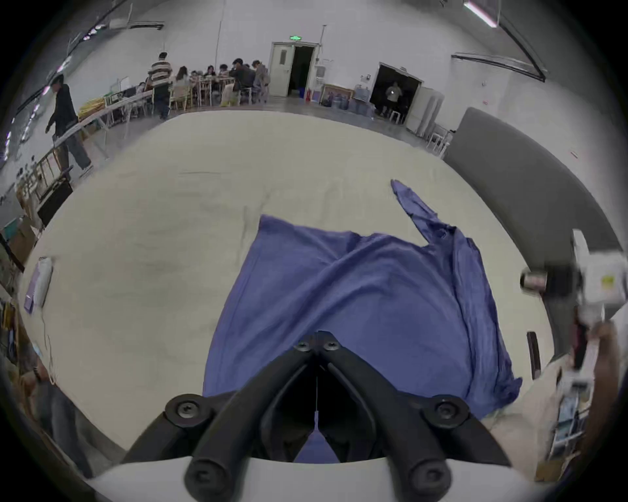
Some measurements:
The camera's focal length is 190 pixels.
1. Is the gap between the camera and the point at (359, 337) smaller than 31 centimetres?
Yes
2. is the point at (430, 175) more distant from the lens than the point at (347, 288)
Yes
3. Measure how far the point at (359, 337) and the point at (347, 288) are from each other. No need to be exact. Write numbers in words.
Seven centimetres
